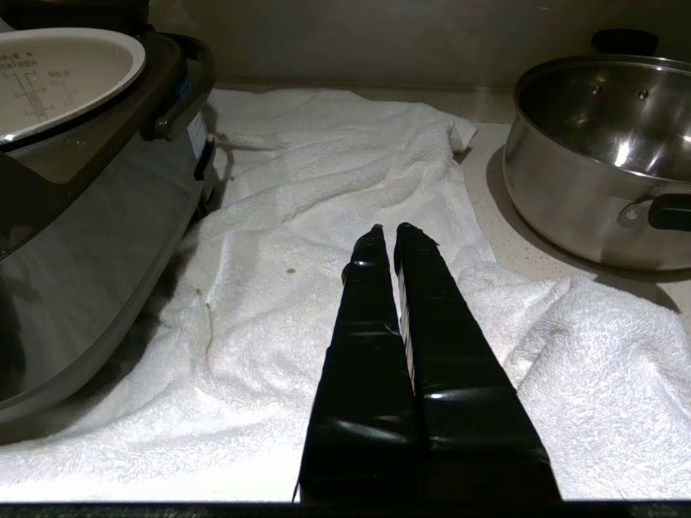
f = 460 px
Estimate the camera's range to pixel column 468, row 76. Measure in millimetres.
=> 617 millimetres
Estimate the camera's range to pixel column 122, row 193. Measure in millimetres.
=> 309 millimetres
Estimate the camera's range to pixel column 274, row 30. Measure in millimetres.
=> 606 millimetres
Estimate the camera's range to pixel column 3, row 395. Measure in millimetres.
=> 260 millimetres
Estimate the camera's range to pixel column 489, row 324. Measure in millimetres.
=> 335 millimetres
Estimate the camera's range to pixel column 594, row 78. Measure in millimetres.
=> 463 millimetres
